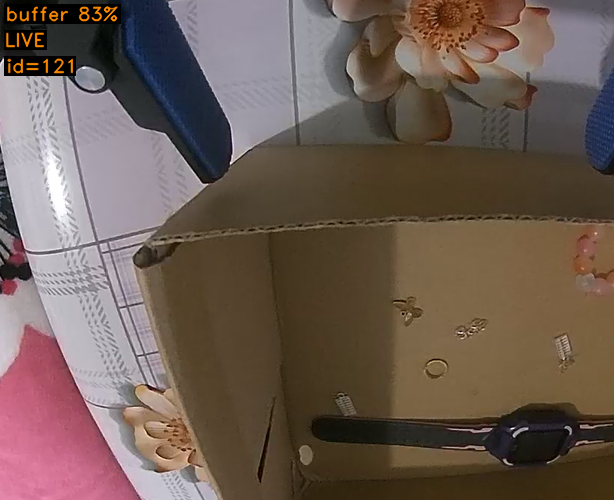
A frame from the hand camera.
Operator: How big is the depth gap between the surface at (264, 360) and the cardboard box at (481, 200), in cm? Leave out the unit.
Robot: 10.0
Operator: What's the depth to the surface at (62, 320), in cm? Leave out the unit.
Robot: 22.2
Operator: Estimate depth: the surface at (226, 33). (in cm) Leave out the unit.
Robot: 17.9
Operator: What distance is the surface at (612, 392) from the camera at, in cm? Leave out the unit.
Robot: 23.2
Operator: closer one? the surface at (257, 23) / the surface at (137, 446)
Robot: surface at (257, 23)
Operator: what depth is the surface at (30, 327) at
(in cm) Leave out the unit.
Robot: 23.4
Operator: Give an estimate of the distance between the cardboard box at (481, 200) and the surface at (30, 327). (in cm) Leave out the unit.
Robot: 25.3
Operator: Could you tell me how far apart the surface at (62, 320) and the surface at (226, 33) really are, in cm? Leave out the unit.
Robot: 16.4
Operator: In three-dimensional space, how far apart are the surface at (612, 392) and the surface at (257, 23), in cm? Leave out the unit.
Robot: 28.8
